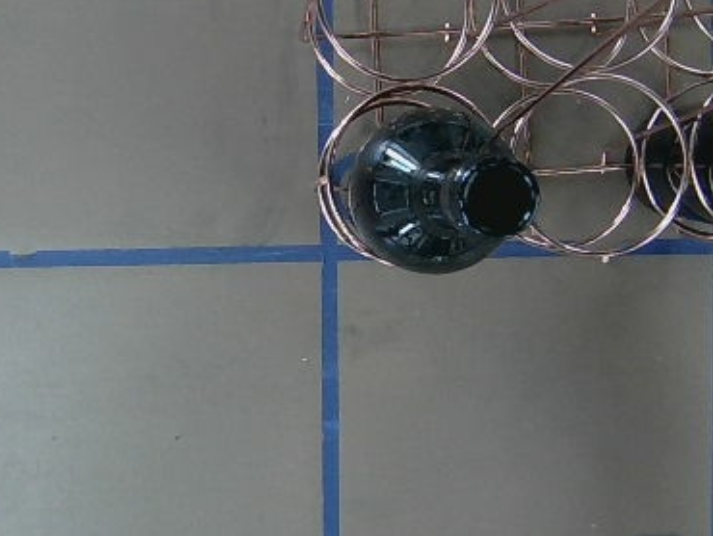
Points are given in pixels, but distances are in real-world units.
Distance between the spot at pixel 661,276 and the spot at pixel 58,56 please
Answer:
38.6 cm.
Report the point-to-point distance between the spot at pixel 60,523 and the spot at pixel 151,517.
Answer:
5.5 cm.
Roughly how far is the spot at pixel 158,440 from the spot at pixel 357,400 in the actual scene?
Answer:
12.2 cm.
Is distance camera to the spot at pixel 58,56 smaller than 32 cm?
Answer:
No.
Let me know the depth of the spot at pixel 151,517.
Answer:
53.8 cm.
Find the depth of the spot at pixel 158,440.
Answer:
53.5 cm.
